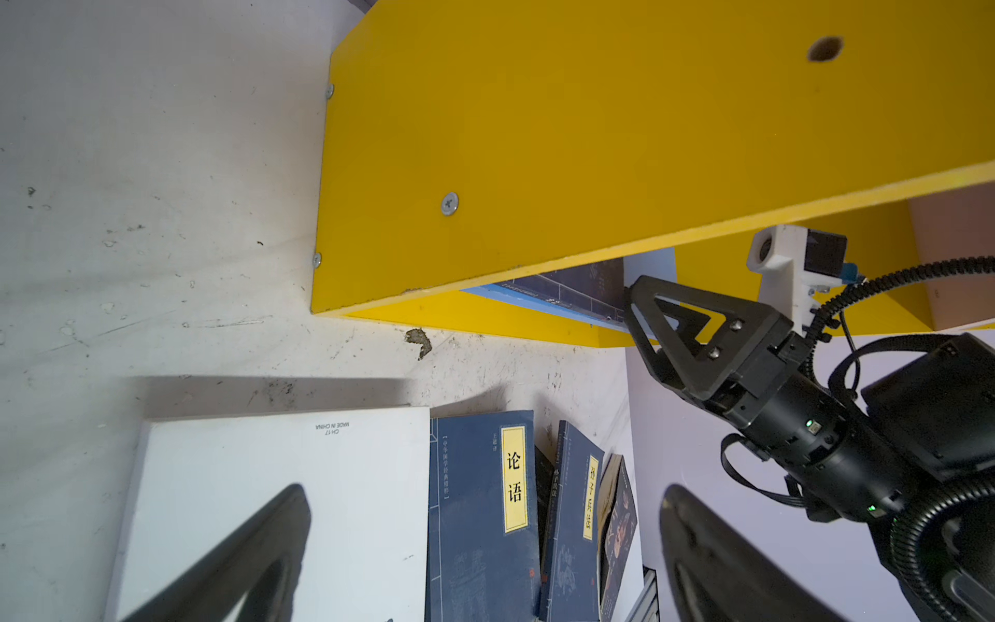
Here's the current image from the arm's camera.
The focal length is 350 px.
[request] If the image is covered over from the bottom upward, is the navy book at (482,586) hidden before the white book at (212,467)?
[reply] Yes.
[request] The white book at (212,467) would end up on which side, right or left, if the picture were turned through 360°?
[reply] Left.
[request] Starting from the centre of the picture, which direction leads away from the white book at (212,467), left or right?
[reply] Right.
